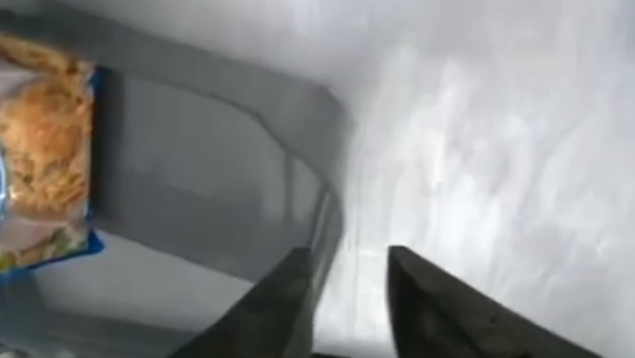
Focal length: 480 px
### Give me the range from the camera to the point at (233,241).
About 10.1 inches.

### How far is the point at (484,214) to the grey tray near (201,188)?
About 5.5 inches.

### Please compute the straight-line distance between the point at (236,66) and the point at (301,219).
About 3.2 inches.

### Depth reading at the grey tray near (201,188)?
About 9.6 inches.

